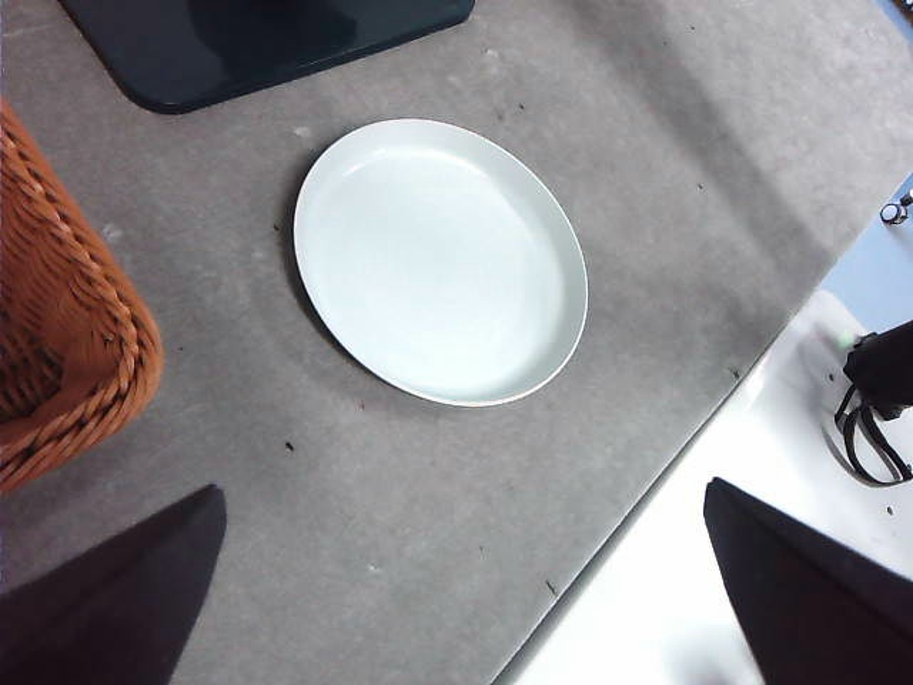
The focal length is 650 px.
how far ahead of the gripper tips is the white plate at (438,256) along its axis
286mm.
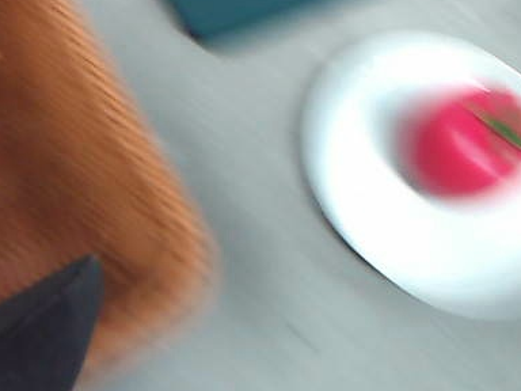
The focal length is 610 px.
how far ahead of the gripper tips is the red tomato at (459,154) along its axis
214mm.
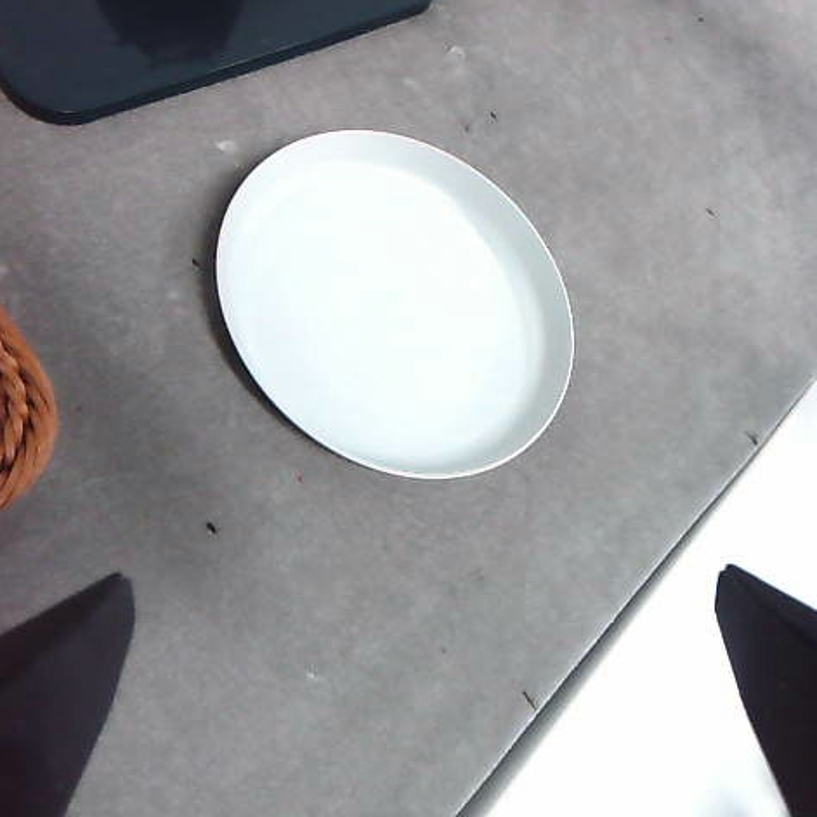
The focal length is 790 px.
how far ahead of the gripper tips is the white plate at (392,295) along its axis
286mm.
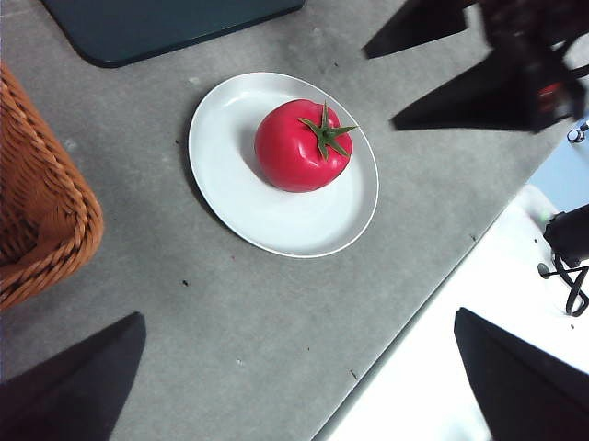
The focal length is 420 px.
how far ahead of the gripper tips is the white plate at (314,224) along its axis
256mm.
